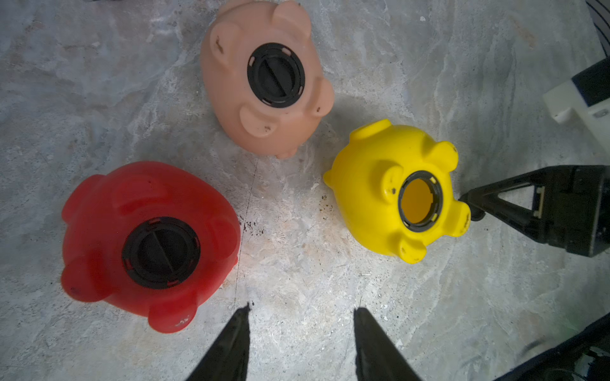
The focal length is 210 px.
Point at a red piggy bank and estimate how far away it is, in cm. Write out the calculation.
Position in the image: (151, 241)
Edge pixels: (63, 209), (228, 273)
Span in pixels = sqrt((228 - 63)**2 + (273 - 209)**2) = 177 px
True span ~ 11.9 cm
Distance = focal length * true span / span in pixels = 210 * 11.9 / 177 = 14.1 cm
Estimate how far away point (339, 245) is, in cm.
25.3
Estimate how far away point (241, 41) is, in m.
0.150
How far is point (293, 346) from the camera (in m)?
0.238
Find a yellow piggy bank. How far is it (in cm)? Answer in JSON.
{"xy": [388, 180], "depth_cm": 15.6}
